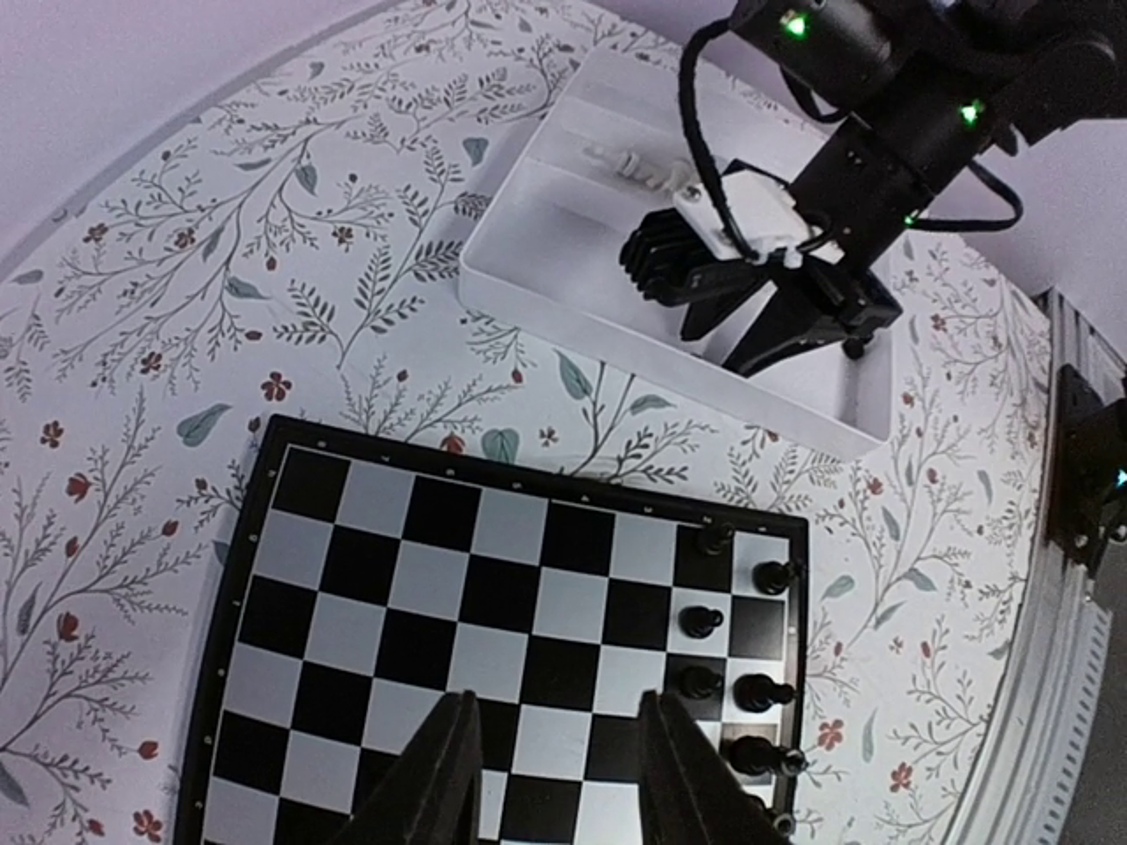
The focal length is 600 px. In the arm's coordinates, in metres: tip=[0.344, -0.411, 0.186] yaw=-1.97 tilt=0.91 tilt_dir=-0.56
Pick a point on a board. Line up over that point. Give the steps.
Board: at (493, 599)
Where the gripper would land: (485, 697)
Error right in the picture ~ 0.002 m
Error up in the picture ~ 0.044 m
Picture right, in the arm's axes = (cos(yaw), sin(yaw)) = (cos(-1.97), sin(-1.97)) = (-0.389, -0.921)
Picture up, in the arm's axes = (-sin(yaw), cos(yaw)) = (0.921, -0.389)
Move = error right * picture right + error up * picture up = 0.002 * (-0.389, -0.921) + 0.044 * (0.921, -0.389) = (0.040, -0.019) m
Target = tip + move = (0.344, -0.411) + (0.040, -0.019) = (0.384, -0.430) m
Length of the move = sqrt(0.040**2 + (-0.019)**2) = 0.044 m
Lined up to begin with (within 0.02 m)? 0.044 >= 0.02, so no
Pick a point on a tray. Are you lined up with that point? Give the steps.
Tray: at (581, 229)
Where the gripper would land: (485, 697)
Error right in the picture ~ 0.048 m
Error up in the picture ~ 0.274 m
Picture right, in the arm's axes = (cos(yaw), sin(yaw)) = (cos(-1.97), sin(-1.97)) = (-0.389, -0.921)
Picture up, in the arm's axes = (-sin(yaw), cos(yaw)) = (0.921, -0.389)
Move = error right * picture right + error up * picture up = 0.048 * (-0.389, -0.921) + 0.274 * (0.921, -0.389) = (0.234, -0.151) m
Target = tip + move = (0.344, -0.411) + (0.234, -0.151) = (0.578, -0.562) m
Length of the move = sqrt(0.234**2 + (-0.151)**2) = 0.278 m
Lined up (within 0.02 m)? 0.278 >= 0.02, so no
